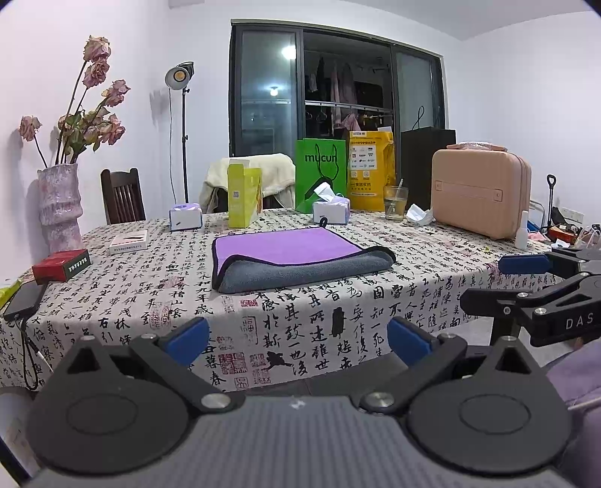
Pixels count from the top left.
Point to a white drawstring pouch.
I can't see the white drawstring pouch here.
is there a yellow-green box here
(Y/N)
Y.
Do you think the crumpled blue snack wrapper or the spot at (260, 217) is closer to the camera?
I can't find the crumpled blue snack wrapper in this picture.
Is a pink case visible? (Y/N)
Y.
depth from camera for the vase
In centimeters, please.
50.8 centimetres.
